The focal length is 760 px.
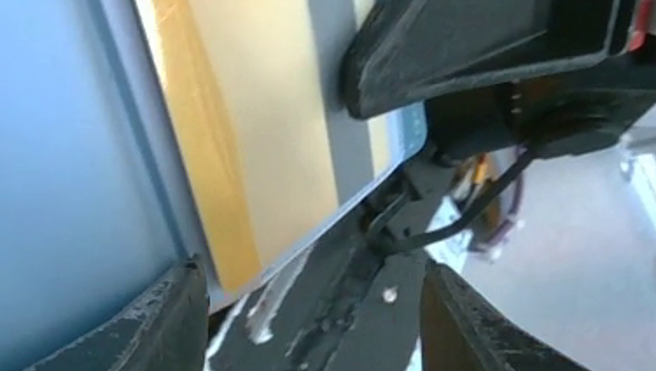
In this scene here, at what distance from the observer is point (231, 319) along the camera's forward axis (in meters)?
0.347

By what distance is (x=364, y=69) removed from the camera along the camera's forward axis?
15.4 centimetres

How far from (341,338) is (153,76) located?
11.29 inches

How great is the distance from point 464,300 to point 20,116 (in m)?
0.074

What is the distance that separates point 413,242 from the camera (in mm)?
439

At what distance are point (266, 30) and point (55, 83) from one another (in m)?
0.042

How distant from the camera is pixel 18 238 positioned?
0.383ft

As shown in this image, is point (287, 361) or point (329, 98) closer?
point (329, 98)

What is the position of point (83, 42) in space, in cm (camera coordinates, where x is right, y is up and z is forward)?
(-3.9, 2.2, 11.9)

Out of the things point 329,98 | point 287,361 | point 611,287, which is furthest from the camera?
point 611,287

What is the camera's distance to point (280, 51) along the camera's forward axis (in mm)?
147

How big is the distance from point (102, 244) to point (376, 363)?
30.3 cm

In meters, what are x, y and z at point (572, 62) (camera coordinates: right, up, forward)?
(0.063, 0.032, 0.194)

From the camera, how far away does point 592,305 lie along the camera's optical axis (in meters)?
0.643

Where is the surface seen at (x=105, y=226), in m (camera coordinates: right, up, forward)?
(-0.038, -0.007, 0.129)

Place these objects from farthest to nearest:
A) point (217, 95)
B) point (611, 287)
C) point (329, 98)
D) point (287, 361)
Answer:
point (611, 287) → point (287, 361) → point (329, 98) → point (217, 95)

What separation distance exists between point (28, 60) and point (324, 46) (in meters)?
0.062

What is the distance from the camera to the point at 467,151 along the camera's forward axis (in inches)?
18.51

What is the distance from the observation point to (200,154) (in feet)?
0.459

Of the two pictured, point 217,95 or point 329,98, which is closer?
point 217,95

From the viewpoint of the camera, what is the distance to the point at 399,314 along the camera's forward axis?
0.434 metres

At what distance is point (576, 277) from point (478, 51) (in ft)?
1.610

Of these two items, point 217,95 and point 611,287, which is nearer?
point 217,95
